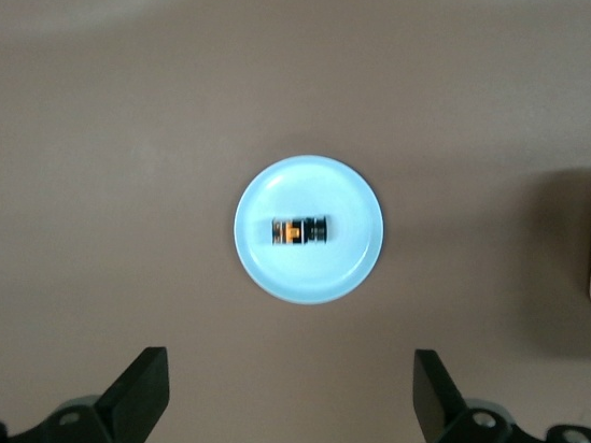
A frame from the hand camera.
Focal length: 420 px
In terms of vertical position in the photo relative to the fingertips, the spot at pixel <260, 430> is further down.
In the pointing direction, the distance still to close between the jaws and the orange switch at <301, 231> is 35.5 centimetres.
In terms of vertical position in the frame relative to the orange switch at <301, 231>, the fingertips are further down.
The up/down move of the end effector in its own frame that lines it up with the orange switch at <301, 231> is 1.0 centimetres up.
